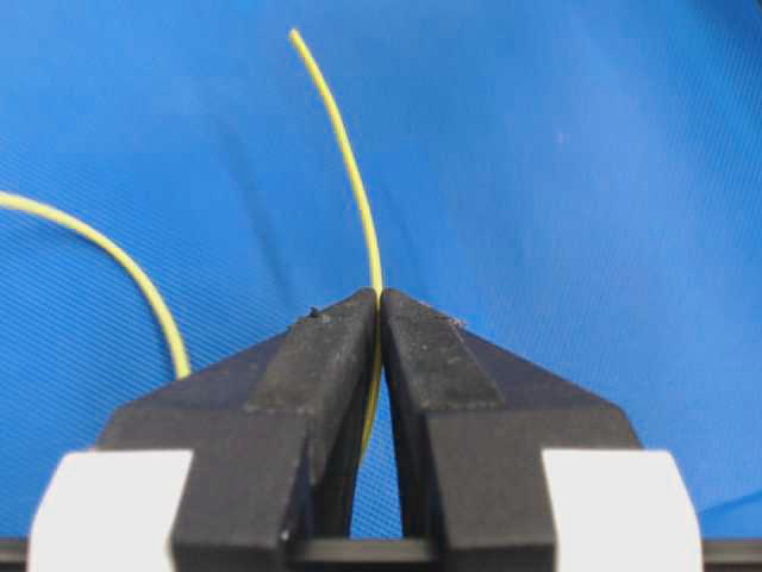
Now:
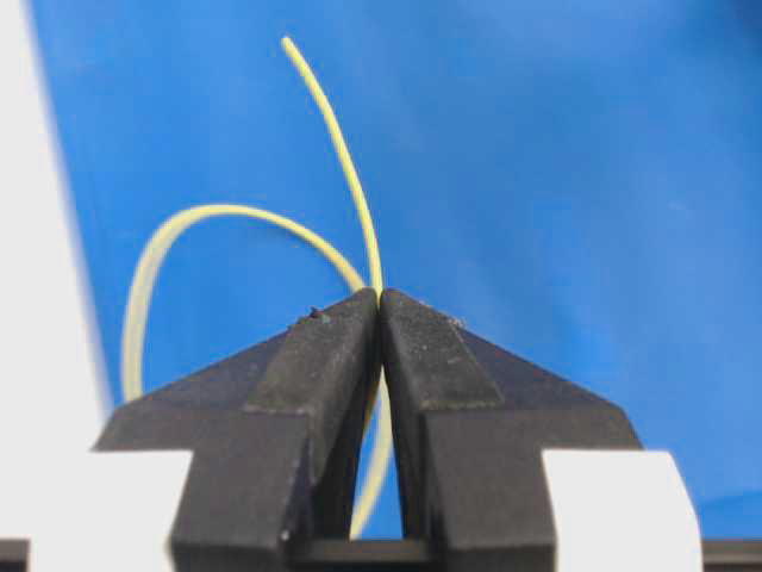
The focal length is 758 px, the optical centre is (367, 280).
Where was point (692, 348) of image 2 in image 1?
[621, 286]
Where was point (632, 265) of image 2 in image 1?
[516, 188]
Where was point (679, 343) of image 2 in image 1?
[602, 282]
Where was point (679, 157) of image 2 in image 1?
[548, 46]
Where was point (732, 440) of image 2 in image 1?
[706, 401]
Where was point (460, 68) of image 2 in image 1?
out of view
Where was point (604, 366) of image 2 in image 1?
[505, 328]
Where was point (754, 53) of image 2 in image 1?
out of view
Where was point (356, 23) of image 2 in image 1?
out of view
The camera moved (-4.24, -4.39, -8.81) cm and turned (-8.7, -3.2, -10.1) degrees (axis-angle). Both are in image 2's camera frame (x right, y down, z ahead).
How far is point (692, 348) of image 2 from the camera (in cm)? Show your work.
In image 1: (621, 286)
Lens distortion: small
Without the rotation = (621, 286) rotated by (8.7, 3.2, 10.1) degrees = (676, 219)
Disparity in y = 219 - 348 = -129 px
Pixels from centre = 219 - 280 = -61 px
Depth = (focal length * move down - pixels from centre * move ahead) / disparity = (758 * (-4.39) - (-61) * (-8.81)) / (-129) = (-3327.62 - 537.41) / (-129) = -3865.03 / (-129) = 30.0 cm
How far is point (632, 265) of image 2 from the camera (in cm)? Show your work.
In image 1: (516, 188)
Lens distortion: small
Without the rotation = (516, 188) rotated by (8.7, 3.2, 10.1) degrees = (590, 100)
Disparity in y = 100 - 265 = -165 px
Pixels from centre = 100 - 280 = -180 px
Depth = (focal length * move down - pixels from centre * move ahead) / disparity = (758 * (-4.39) - (-180) * (-8.81)) / (-165) = (-3327.62 - 1585.8) / (-165) = -4913.42 / (-165) = 29.8 cm
